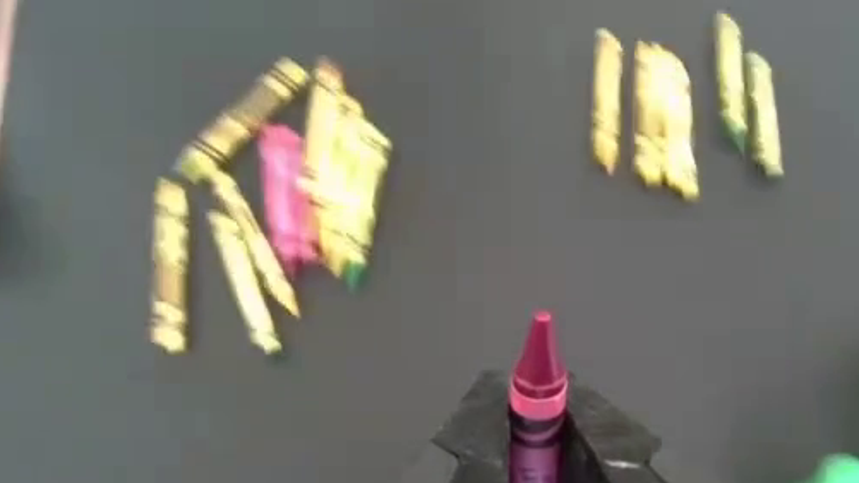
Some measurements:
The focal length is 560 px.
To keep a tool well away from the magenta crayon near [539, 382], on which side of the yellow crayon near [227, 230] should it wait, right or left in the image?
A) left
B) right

A

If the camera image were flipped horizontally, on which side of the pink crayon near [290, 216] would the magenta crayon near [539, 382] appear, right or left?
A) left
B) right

A

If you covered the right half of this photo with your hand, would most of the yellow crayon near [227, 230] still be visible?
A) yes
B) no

A

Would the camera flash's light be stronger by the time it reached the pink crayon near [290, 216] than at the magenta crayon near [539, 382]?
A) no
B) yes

A

